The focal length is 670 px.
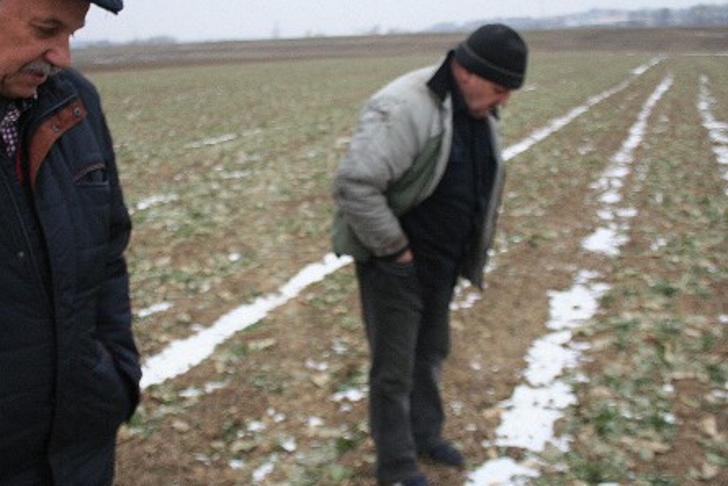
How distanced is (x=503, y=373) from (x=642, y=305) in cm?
198

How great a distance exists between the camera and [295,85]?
32.9 metres

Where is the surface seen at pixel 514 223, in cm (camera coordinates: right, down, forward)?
(204, -26, 917)

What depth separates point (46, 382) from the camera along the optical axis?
1799 mm

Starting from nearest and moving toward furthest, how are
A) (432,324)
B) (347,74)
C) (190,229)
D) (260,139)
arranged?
(432,324) < (190,229) < (260,139) < (347,74)

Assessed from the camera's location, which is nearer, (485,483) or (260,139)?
(485,483)

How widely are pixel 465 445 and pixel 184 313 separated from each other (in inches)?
124

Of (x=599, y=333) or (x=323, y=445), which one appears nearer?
(x=323, y=445)

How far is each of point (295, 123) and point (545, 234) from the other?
11716mm

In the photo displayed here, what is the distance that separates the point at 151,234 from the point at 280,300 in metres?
2.88

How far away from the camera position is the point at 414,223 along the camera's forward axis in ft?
11.3

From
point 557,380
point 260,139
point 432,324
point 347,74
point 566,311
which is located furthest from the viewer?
point 347,74

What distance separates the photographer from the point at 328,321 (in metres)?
6.22

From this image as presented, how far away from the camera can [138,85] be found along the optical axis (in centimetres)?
3481

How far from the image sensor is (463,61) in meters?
3.15

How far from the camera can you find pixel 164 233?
8756 millimetres

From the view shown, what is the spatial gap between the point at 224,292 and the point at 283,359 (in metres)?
1.62

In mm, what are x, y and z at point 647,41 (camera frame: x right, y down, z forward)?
(31950, -22694, 77057)

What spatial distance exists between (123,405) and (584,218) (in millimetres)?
8324

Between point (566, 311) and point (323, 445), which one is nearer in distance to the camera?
point (323, 445)

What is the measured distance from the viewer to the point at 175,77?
133 feet

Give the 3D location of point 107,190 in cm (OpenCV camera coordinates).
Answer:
(-75, -15, 196)

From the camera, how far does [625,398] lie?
15.9 ft
